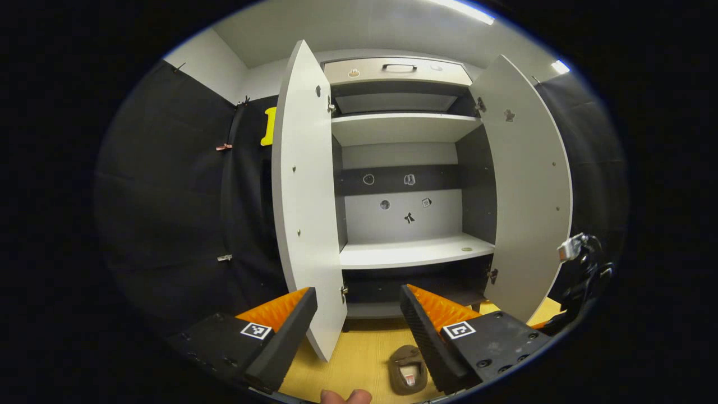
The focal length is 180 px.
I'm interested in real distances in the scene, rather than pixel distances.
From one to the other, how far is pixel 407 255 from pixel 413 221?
253 mm

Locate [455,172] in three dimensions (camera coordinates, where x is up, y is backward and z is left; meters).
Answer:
(0.152, -0.675, -0.415)

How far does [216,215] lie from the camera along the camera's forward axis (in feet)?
2.444

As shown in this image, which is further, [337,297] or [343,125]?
[343,125]

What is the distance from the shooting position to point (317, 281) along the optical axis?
27.6 centimetres

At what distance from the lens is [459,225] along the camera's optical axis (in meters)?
0.681

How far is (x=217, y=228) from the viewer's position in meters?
0.739

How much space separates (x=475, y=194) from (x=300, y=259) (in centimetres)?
60.7

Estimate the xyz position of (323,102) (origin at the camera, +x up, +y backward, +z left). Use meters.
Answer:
(0.299, -0.393, 0.091)

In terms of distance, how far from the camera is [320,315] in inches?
10.11

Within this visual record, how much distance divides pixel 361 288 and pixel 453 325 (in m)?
0.617

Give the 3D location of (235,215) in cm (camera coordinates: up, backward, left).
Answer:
(-7.7, -85.7, 71.0)

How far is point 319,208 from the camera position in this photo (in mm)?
332

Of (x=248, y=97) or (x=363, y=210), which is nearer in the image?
(x=363, y=210)

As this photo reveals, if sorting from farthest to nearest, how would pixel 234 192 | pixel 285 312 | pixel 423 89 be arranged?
1. pixel 234 192
2. pixel 423 89
3. pixel 285 312

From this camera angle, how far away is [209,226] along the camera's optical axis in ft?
2.246

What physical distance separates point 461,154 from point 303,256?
27.62 inches

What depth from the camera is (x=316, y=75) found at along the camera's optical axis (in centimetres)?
33.1

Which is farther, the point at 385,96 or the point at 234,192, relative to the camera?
the point at 234,192

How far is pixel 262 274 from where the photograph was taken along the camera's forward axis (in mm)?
881

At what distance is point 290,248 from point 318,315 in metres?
0.159

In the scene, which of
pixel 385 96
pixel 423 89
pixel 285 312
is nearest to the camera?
pixel 285 312

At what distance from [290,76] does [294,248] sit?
0.985 feet
